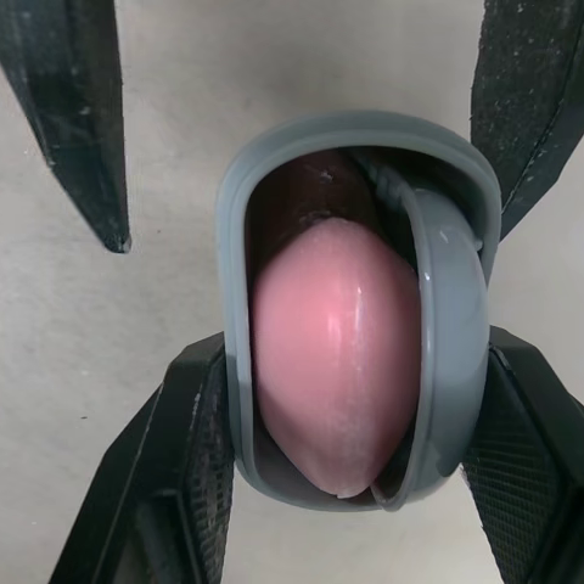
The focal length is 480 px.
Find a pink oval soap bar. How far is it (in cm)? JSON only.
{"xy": [336, 309], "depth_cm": 6.2}
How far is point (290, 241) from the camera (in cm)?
7.0
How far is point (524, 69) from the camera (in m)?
0.076
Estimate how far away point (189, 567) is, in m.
0.063
